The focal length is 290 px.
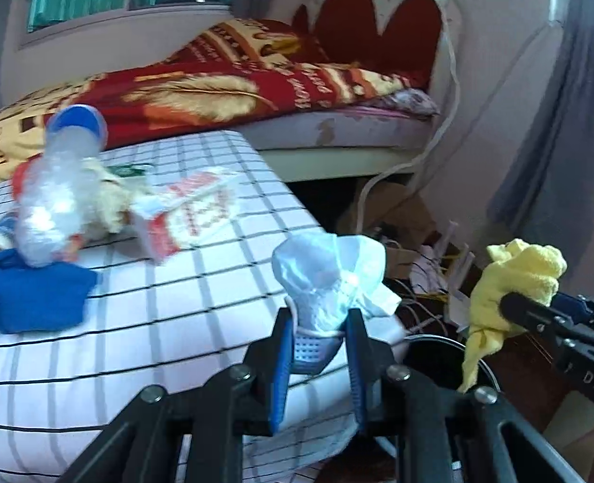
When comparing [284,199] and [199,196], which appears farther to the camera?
[284,199]

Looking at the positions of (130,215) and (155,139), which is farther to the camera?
(155,139)

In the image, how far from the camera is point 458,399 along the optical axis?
6.3 centimetres

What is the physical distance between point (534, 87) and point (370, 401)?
0.942 meters

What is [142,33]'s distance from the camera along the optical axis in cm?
135.5

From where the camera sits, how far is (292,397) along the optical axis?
165 mm

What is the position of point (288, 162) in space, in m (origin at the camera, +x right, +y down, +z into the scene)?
(-0.025, -0.210, 0.754)

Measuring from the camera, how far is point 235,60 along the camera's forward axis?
1.197 metres

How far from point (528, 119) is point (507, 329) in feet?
2.628

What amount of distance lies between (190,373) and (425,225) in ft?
2.814

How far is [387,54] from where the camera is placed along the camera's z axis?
96.0cm

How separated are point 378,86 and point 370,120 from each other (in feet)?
0.360

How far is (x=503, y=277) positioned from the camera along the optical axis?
156mm

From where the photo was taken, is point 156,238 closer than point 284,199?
Yes

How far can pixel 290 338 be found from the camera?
96mm

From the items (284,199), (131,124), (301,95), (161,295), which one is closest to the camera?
(161,295)

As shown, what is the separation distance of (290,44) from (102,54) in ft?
4.226

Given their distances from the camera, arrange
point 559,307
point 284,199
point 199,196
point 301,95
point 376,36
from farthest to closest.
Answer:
point 376,36, point 301,95, point 284,199, point 199,196, point 559,307

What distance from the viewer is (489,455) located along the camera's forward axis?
0.038 meters

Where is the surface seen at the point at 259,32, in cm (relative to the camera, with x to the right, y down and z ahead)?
(-21.5, -106.9, 120.9)

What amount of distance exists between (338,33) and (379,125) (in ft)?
2.752

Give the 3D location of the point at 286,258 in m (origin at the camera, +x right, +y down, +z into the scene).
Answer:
(-0.005, 0.008, 0.135)

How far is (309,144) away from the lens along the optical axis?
0.742m
